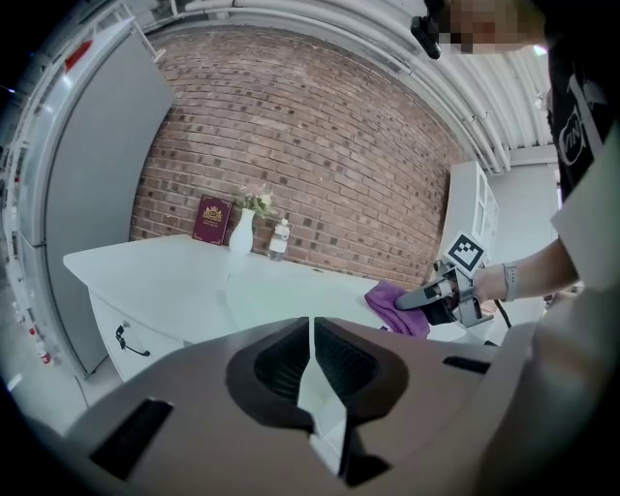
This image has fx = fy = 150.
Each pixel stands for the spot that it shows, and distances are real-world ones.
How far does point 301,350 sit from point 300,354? 3 mm
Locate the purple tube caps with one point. can't see any purple tube caps
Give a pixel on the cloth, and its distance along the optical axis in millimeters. 385,295, 273 mm
